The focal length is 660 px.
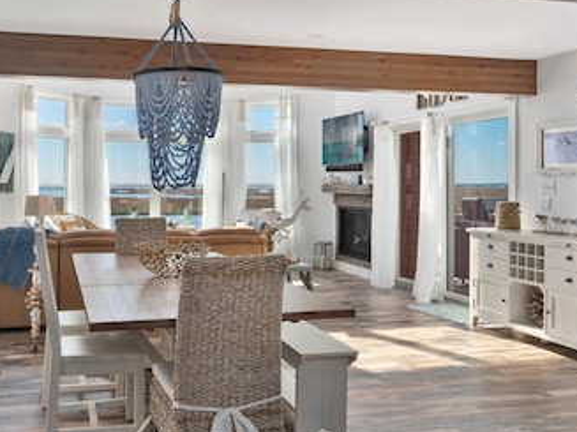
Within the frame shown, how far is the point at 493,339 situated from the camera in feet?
18.6

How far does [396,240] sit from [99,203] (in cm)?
408

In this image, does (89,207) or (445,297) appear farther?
(89,207)

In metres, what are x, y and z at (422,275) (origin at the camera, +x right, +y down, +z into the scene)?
(1.40, 0.63, 7.27)

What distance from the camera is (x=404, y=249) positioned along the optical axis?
832 cm

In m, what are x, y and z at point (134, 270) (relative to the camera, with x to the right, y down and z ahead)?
(-0.89, 0.32, 3.74)

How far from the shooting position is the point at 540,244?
5385 mm

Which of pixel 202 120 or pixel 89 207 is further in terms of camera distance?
pixel 89 207

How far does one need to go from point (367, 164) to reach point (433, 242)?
1.94 meters

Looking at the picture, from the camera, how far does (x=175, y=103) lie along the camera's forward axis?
3592mm

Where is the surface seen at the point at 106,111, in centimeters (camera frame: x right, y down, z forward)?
(-265, -152, 930)

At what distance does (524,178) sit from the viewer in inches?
253

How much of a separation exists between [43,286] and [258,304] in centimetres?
126

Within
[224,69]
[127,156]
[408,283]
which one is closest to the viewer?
[224,69]

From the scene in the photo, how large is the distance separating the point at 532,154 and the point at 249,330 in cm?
472

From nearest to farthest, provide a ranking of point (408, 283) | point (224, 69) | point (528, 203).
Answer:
1. point (224, 69)
2. point (528, 203)
3. point (408, 283)

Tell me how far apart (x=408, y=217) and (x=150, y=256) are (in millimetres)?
5306

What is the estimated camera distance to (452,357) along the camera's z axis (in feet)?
16.4

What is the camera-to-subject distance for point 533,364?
4927mm

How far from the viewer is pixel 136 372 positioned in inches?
120

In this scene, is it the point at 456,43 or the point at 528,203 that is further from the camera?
the point at 528,203

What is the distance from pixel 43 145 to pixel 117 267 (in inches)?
215

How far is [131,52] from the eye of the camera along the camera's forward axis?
494cm
